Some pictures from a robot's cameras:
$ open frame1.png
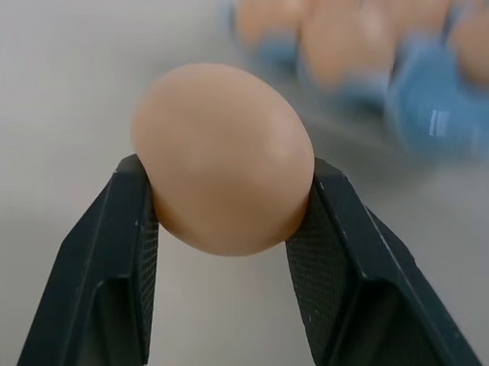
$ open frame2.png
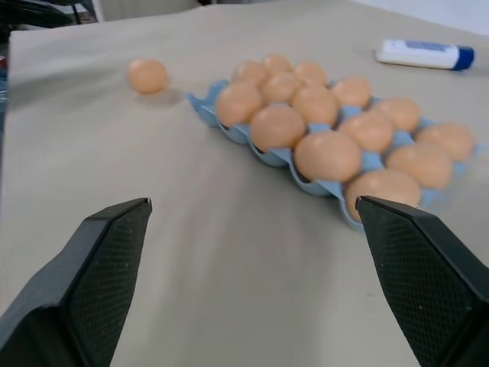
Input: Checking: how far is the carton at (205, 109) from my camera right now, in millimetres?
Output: 321
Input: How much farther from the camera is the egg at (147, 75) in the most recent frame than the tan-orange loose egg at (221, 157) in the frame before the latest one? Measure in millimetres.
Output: 296
